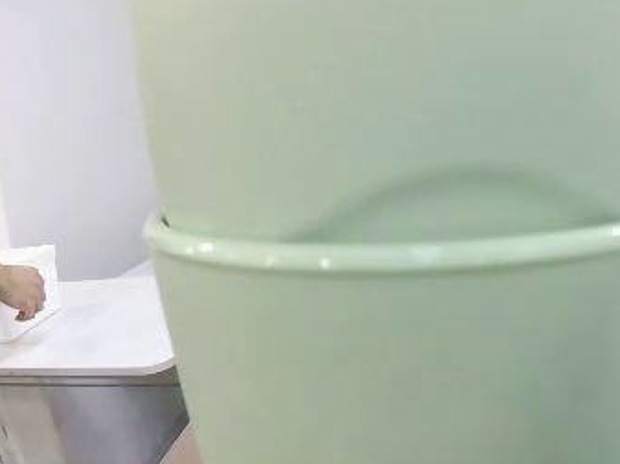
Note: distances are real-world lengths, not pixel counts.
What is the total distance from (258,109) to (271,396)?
1.23 inches

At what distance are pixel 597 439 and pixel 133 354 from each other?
1.125 m

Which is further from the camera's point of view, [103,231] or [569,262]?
[103,231]

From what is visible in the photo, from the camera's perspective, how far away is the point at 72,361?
111.4 centimetres

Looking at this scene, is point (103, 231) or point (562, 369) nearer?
point (562, 369)

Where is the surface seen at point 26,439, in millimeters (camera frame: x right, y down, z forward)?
(-942, 649, 1979)

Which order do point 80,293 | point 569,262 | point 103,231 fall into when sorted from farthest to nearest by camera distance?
point 103,231
point 80,293
point 569,262

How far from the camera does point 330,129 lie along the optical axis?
2.51 inches

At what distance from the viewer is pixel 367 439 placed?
6.9 centimetres

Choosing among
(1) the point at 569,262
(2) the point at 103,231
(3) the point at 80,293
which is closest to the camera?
(1) the point at 569,262

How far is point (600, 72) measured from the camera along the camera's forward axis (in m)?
0.060

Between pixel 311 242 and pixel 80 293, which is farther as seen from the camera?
pixel 80 293

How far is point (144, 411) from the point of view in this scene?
101.96 inches

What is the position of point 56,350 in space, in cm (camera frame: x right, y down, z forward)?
(-48.2, 21.3, 118.4)

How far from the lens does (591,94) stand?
61 millimetres

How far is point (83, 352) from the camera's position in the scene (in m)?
1.162

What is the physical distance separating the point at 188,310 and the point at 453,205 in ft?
0.111

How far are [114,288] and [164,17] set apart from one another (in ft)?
5.403

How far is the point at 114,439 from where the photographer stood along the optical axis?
232.6 cm

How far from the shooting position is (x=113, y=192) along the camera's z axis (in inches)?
93.85

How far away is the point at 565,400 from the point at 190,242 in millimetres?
45

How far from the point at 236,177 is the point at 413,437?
0.033 m

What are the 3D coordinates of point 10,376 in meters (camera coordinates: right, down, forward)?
(-0.558, 0.252, 1.128)
